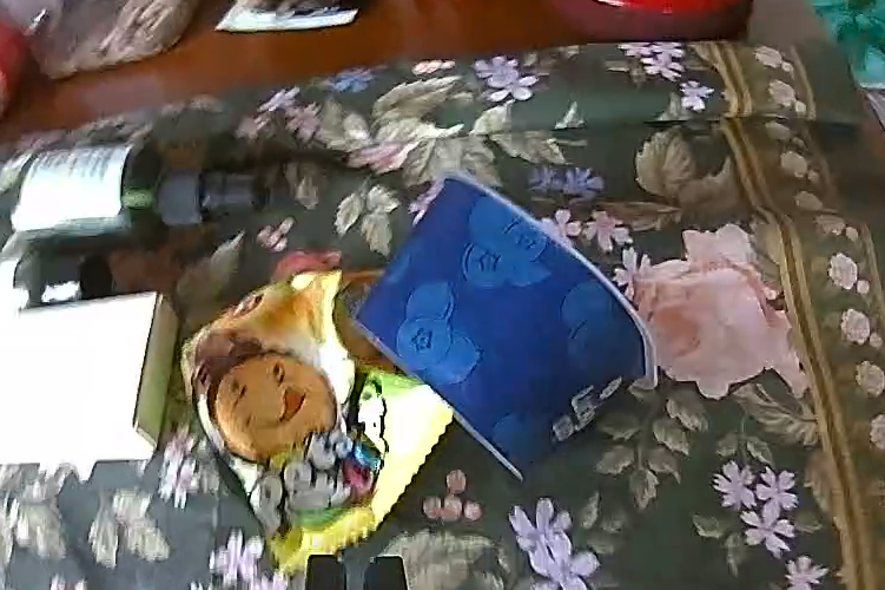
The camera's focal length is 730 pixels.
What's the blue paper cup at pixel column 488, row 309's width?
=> 4.2 cm
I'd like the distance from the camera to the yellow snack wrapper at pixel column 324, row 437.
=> 19.2 cm
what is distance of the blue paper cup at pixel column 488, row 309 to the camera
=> 15.1 cm
